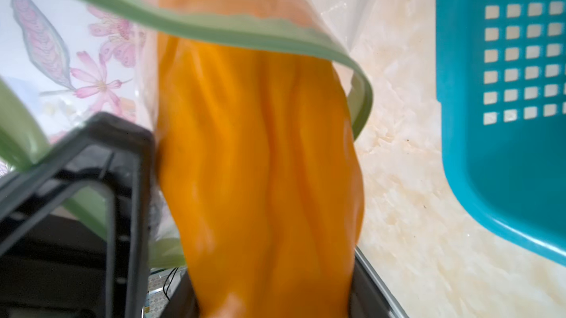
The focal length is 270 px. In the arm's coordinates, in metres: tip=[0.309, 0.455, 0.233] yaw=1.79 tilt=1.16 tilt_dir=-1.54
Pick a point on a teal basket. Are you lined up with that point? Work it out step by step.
Teal basket: pixel (556, 174)
Spot straight below the gripper: (485, 206)
Error right in the image ≈ 0.009 m
Error up in the image ≈ 0.014 m
Image right, in the arm's axes = (cos(yaw), sin(yaw)) = (cos(1.79), sin(1.79)) = (-0.217, 0.976)
Image up, in the arm's axes = (-sin(yaw), cos(yaw)) = (-0.976, -0.217)
Move = error right × image right + error up × image up = 0.009 × (-0.217, 0.976) + 0.014 × (-0.976, -0.217) = (-0.016, 0.006) m
Goal = tip + move = (0.309, 0.455) + (-0.016, 0.006) = (0.293, 0.461) m
Length of the move = √((-0.016)² + 0.006²) = 0.017 m
Lined up (within 0.02 m)? 0.017 < 0.02, so yes
